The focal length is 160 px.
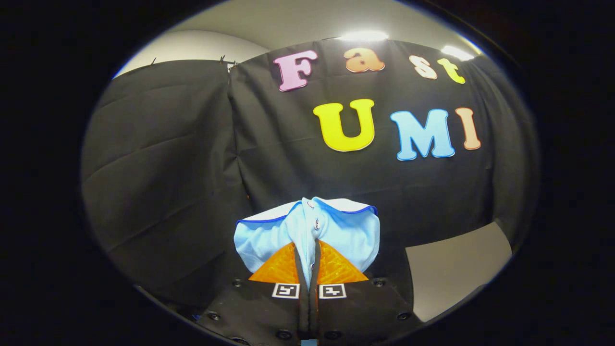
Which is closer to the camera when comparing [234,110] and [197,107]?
[197,107]

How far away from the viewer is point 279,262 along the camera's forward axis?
9.6cm

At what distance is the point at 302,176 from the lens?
0.82 meters

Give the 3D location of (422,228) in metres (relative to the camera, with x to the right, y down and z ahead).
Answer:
(0.715, 0.398, 0.747)

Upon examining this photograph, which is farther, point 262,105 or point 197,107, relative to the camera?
point 262,105

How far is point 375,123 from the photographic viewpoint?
700mm

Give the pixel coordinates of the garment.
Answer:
(307, 230)

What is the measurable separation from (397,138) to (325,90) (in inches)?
18.45

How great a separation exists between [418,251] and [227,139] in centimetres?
99.4

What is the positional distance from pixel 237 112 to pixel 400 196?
1.06 meters

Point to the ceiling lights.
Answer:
(363, 36)

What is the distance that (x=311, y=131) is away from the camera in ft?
2.50

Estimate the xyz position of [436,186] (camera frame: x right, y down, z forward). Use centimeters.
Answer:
(71.8, 7.5, 66.8)

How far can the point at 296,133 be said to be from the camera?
763 millimetres

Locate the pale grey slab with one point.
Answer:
(456, 264)

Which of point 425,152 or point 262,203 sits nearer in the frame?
point 425,152

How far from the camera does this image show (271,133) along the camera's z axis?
762mm

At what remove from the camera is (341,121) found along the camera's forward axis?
0.73 m

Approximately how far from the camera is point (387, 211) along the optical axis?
31.56 inches

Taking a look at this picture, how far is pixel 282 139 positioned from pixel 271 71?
0.48 meters
